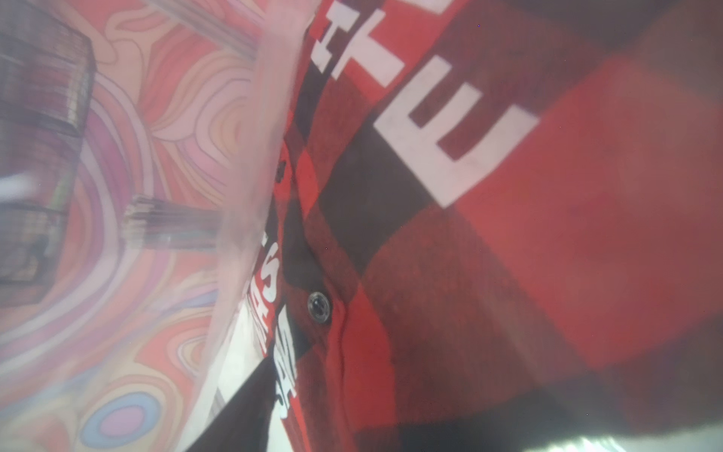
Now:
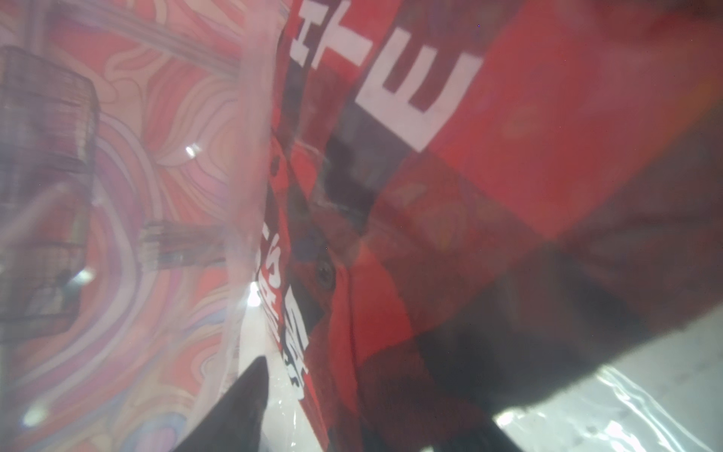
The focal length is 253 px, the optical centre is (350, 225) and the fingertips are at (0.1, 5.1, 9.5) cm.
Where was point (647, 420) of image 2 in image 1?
out of view
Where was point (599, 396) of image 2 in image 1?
out of view
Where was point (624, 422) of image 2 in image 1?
out of view
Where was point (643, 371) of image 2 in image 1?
out of view
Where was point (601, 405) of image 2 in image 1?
out of view
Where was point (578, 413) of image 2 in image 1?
out of view
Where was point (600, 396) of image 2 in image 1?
out of view
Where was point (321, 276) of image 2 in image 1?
[314, 307]
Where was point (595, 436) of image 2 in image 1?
out of view
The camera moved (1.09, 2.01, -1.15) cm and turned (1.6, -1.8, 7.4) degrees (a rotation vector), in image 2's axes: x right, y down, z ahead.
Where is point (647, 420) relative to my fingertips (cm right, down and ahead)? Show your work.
Same point in image 1: out of view, so can't triangulate
Depth ≈ 10.9 cm
Right of the camera ≈ 12.8 cm
Down from the camera ≈ 7.8 cm
Offset = (right, down, depth) − fingertips = (12.8, 7.8, 10.9) − (0.1, 5.1, 9.5) = (12.7, 2.7, 1.4) cm
Between the fingers? no
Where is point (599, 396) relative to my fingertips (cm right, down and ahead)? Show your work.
Same point in image 1: out of view, so can't triangulate
Depth ≈ 12.2 cm
Right of the camera ≈ 12.0 cm
Down from the camera ≈ 7.7 cm
Offset = (right, down, depth) − fingertips = (12.0, 7.7, 12.2) − (0.1, 5.1, 9.5) = (11.9, 2.6, 2.7) cm
Between the fingers? no
